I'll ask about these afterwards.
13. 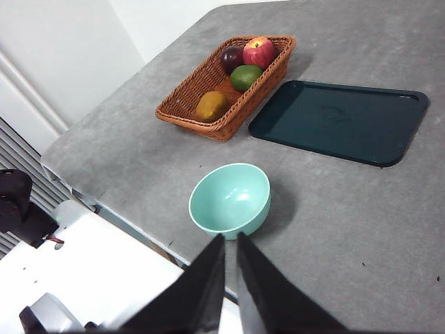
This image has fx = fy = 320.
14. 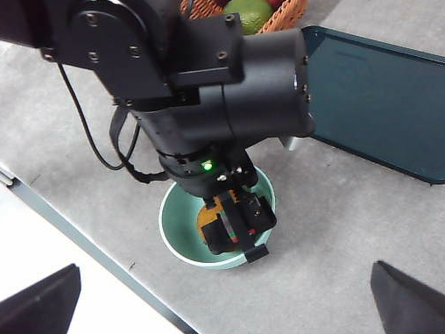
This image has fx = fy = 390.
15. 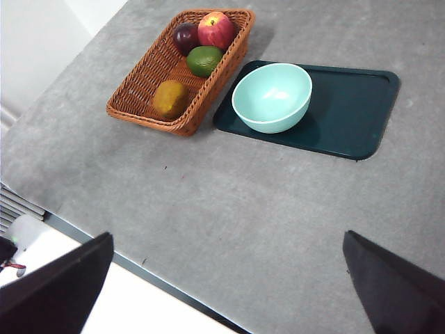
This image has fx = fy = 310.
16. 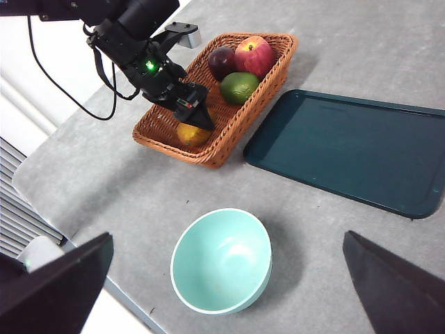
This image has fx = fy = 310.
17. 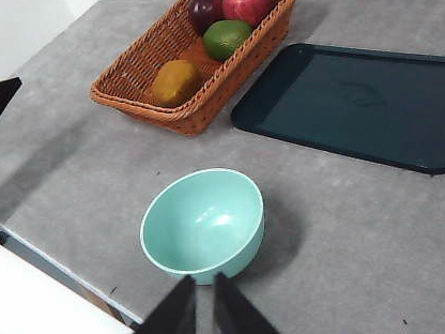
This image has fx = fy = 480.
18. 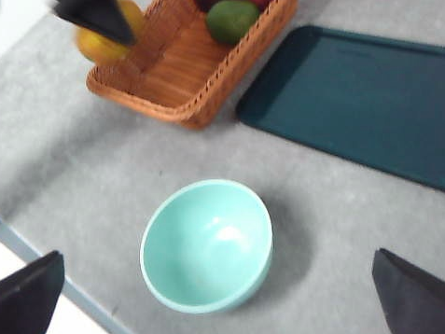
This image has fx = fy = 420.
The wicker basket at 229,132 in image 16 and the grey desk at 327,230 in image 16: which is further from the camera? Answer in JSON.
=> {"estimate": "wicker basket"}
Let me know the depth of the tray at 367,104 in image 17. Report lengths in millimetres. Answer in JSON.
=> {"estimate_mm": 548}
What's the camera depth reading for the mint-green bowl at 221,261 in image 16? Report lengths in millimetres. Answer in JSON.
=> {"estimate_mm": 408}
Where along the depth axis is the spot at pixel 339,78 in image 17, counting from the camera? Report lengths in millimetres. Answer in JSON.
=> {"estimate_mm": 594}
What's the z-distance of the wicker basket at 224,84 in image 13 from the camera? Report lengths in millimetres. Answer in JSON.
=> {"estimate_mm": 731}
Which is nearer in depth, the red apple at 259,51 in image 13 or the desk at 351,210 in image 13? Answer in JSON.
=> {"estimate": "desk"}
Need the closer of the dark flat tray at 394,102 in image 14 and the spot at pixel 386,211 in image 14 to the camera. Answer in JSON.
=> {"estimate": "spot at pixel 386,211 in image 14"}
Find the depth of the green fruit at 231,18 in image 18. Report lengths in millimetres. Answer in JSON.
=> {"estimate_mm": 509}
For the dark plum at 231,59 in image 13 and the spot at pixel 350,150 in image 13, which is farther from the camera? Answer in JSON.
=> {"estimate": "dark plum at 231,59 in image 13"}
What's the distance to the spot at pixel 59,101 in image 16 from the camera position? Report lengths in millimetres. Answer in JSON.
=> {"estimate_mm": 1407}
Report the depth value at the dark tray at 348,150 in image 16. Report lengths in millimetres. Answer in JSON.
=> {"estimate_mm": 432}
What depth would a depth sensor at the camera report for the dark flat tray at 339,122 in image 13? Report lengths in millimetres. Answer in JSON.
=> {"estimate_mm": 533}
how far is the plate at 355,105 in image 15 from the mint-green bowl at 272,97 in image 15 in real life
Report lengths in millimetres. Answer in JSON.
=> {"estimate_mm": 129}
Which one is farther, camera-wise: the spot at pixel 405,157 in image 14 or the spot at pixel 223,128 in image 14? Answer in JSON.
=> {"estimate": "spot at pixel 405,157 in image 14"}
